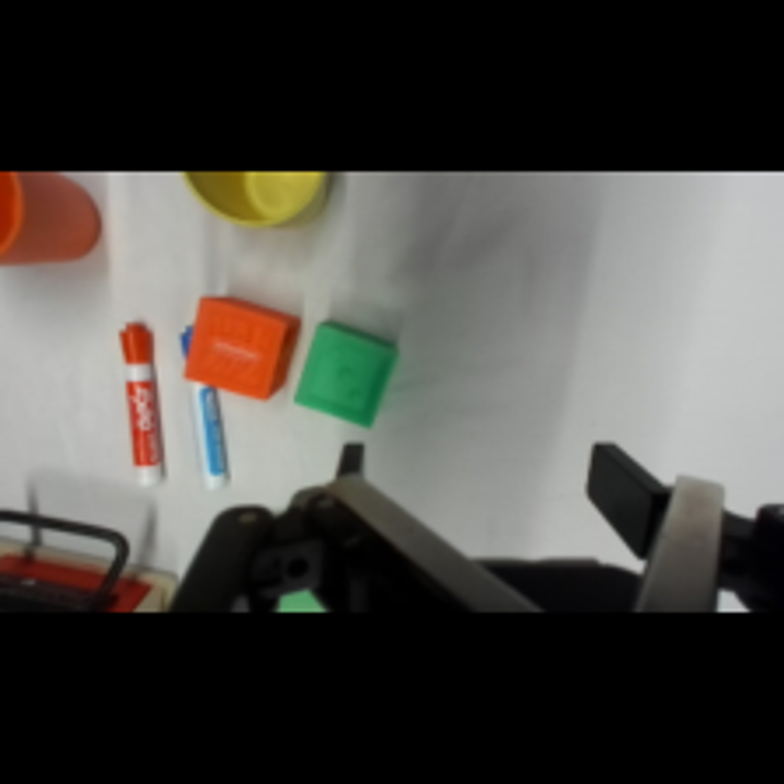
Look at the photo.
Input: How wide do my fingers need to spread to hold the green block @ (348, 372)?
A. 4 centimetres
B. 5 centimetres
Output: B
Input: What's the distance to the yellow cup @ (239, 197) from the camera position?
A. 28 centimetres
B. 15 centimetres
Output: A
Input: What depth does the camera see the green block @ (348, 372) at?
A. 18 centimetres
B. 29 centimetres
C. 47 centimetres
D. 75 centimetres
Output: B
